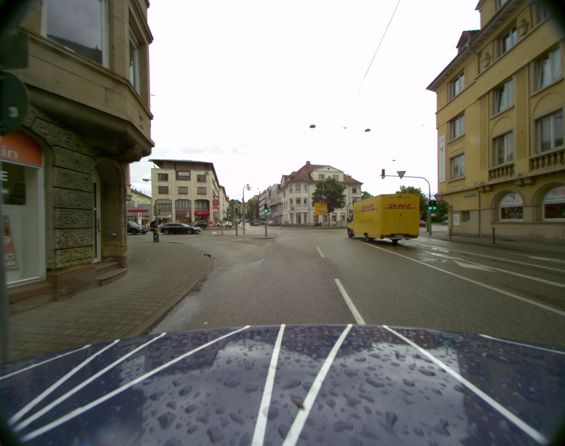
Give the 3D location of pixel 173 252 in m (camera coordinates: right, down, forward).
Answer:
(-6.04, 1.49, 10.87)

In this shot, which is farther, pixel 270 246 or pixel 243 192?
pixel 243 192

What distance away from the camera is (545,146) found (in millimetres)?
10420

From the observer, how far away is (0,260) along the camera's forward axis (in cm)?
337

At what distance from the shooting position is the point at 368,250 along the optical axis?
965 centimetres

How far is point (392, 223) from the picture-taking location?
10490 millimetres

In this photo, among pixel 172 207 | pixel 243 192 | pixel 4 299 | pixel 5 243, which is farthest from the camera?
pixel 172 207

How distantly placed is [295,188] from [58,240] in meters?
45.7

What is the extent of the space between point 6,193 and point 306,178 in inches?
1827

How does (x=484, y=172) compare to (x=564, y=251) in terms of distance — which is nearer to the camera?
(x=564, y=251)

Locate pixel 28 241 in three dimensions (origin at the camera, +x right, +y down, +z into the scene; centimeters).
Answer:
(-463, 30, 360)

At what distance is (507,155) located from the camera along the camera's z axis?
39.7ft

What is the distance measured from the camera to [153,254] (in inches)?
400

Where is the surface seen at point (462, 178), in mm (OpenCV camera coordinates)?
(13977, -3648, 15537)

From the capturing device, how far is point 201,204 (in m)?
50.6

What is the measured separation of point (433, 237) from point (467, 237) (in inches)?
78.0

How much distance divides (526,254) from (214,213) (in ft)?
165

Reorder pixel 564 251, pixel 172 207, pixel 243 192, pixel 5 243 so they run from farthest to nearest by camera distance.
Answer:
pixel 172 207, pixel 243 192, pixel 564 251, pixel 5 243

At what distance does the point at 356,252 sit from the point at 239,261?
5324 mm

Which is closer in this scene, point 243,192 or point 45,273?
point 45,273

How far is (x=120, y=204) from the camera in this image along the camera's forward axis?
5.58m

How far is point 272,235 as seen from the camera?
1971 centimetres

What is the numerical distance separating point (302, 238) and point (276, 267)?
9.53 m
